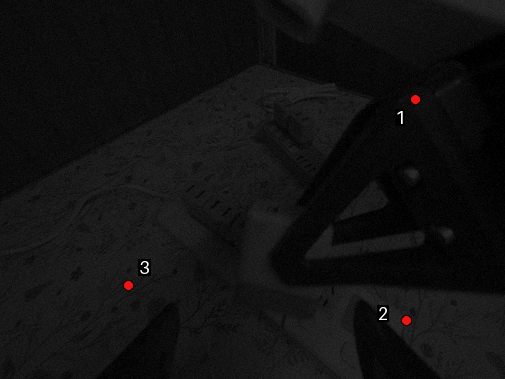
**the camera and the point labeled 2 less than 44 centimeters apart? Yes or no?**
Yes.

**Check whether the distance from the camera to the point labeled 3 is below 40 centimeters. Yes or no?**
Yes.

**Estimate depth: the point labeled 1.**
I'd estimate 6.0 centimeters.

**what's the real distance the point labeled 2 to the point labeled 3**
Roughly 32.3 centimeters.

